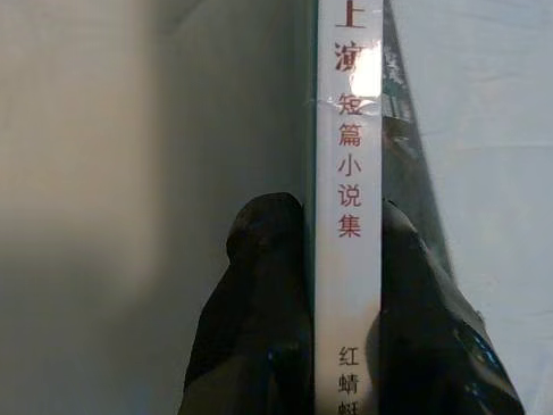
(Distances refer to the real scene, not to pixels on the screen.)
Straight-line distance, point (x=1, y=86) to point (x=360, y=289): 11.7 centimeters.
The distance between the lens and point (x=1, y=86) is 12.8 centimeters.
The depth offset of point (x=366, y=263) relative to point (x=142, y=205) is -7.2 centimeters.
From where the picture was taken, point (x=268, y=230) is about 7.7 centimeters away.
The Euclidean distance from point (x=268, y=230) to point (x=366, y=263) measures 1.9 centimeters.
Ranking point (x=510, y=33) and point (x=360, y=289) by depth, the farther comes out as point (x=510, y=33).
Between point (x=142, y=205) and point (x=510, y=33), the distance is 21.8 centimeters.
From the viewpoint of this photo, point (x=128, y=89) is 14.1 centimeters away.
